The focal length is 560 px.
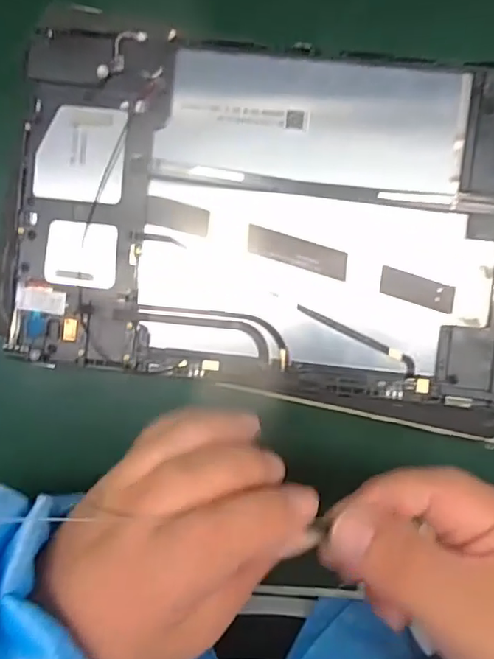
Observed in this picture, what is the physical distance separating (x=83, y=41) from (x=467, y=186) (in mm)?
185

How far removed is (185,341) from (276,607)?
0.149 m

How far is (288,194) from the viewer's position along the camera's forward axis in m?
0.253

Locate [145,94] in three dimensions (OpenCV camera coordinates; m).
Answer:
(-0.045, -0.106, 0.257)

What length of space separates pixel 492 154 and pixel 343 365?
4.39 inches

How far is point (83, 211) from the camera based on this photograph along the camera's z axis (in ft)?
0.856

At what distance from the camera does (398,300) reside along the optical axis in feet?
0.819

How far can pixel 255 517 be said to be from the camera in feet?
0.579

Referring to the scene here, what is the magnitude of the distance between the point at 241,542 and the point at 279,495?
20mm

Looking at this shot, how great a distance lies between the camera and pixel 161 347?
0.851 feet

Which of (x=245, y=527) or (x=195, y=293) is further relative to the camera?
(x=195, y=293)

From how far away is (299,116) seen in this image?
0.827ft

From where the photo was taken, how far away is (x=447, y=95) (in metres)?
0.246

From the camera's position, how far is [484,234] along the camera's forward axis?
0.799 feet

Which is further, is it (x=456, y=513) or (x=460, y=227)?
(x=460, y=227)

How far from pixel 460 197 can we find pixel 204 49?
131 millimetres

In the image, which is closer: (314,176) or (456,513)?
(456,513)

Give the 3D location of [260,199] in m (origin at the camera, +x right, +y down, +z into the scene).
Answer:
(0.006, -0.058, 0.253)

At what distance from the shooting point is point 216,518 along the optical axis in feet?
0.572

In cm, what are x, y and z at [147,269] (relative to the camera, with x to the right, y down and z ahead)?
(-4.6, -2.8, 26.0)

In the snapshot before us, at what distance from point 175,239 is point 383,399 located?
0.119 metres
